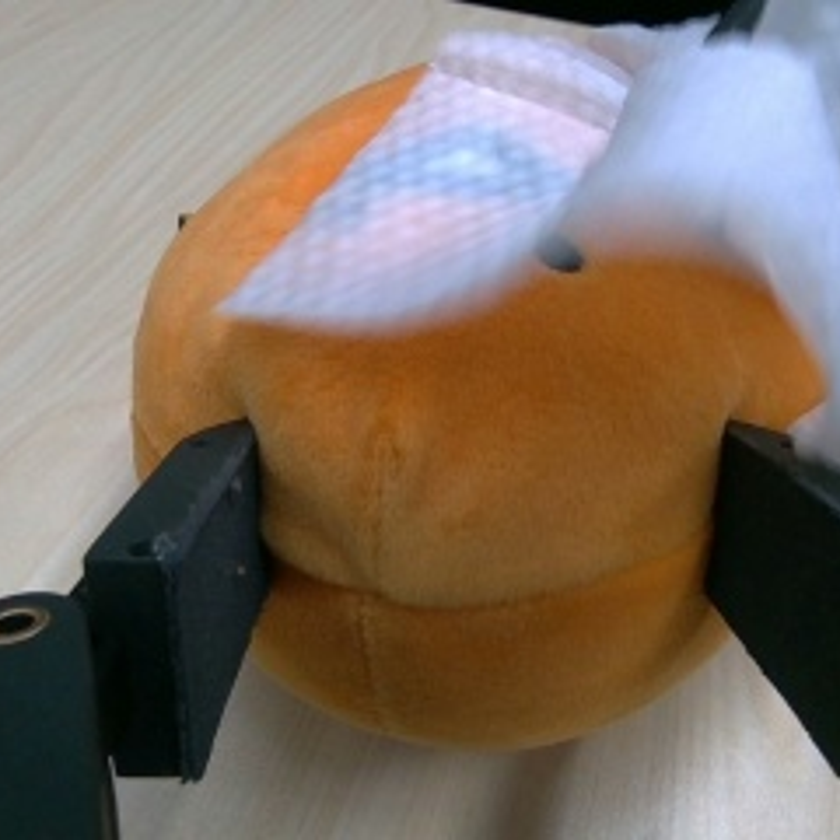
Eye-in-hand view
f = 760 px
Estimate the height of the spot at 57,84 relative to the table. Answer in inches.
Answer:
It's 0.0 inches up.
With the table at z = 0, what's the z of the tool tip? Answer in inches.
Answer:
The tips are 2.7 inches up.
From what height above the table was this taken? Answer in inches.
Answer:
It's 6.0 inches up.
